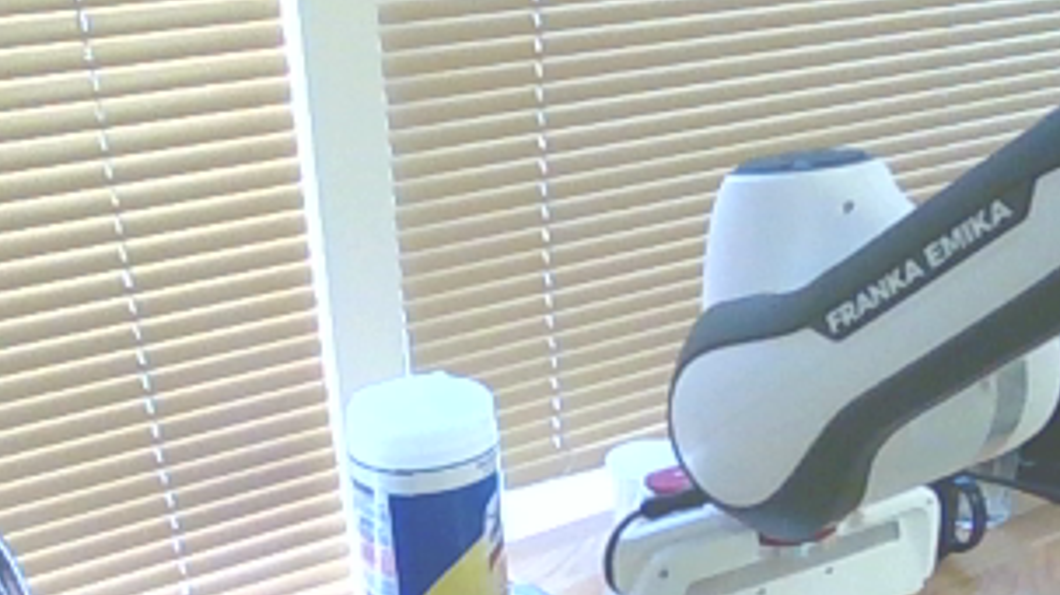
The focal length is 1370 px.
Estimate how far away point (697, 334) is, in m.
0.563
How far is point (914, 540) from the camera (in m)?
0.753
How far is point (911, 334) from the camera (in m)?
0.477
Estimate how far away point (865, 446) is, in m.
0.509
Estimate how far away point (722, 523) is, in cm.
69.6
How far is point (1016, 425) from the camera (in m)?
0.583
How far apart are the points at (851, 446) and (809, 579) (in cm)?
23.0
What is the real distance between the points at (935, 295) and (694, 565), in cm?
24.9
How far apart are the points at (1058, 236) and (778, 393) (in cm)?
12.2
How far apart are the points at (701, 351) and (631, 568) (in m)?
0.164
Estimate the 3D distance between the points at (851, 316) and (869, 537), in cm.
27.4
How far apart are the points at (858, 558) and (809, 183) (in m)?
0.222
